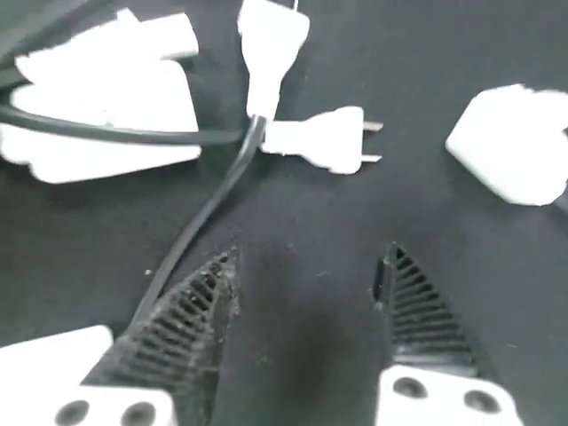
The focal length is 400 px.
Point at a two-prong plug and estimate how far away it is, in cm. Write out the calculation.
Position in the image: (323, 142)
Opposite edges: (321, 114), (321, 167)
Size in the image = 167 - 114 = 53 px
True size ≈ 2.0 cm
Depth = focal length × true size / size in the image = 400 × 2.0 / 53 = 15.1 cm
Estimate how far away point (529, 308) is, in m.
0.196
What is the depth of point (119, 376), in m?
0.080
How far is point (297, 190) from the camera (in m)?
0.157
